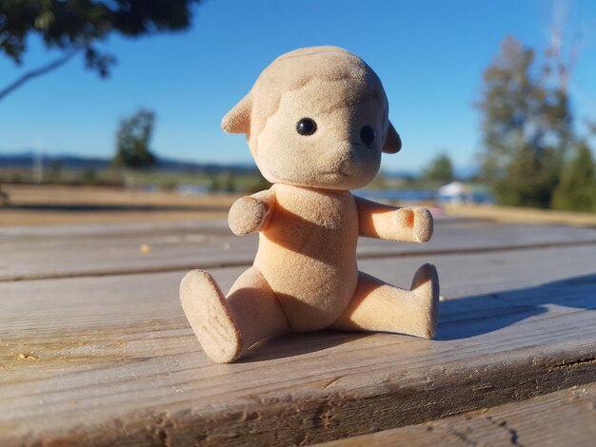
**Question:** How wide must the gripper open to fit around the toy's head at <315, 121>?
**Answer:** 0.035 meters

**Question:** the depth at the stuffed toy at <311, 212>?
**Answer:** 0.148 meters

